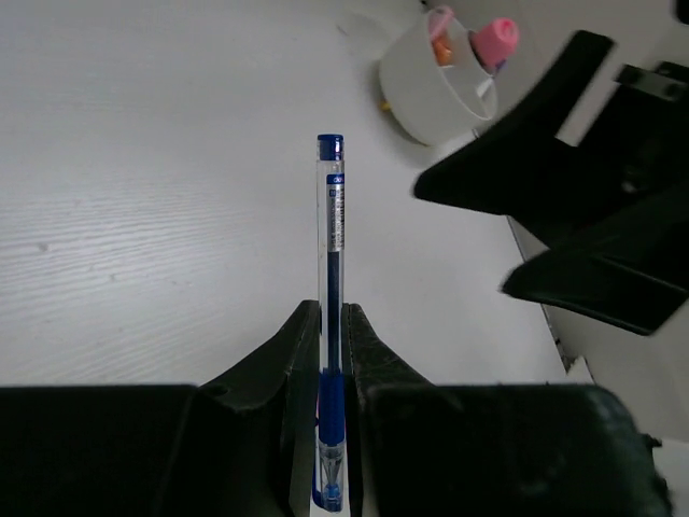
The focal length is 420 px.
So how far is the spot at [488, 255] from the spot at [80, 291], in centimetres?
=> About 53.1 cm, straight-line.
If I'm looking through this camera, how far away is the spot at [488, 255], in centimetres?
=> Roughly 63.1 cm.
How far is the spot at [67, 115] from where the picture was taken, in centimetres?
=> 27.6 cm.
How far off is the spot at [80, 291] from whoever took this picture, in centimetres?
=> That's 25.3 cm.
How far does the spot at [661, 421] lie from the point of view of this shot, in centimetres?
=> 70.1 cm from the camera.
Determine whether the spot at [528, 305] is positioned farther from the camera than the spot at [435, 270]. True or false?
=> True
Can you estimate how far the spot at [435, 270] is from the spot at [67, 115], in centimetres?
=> I get 40.0 cm.
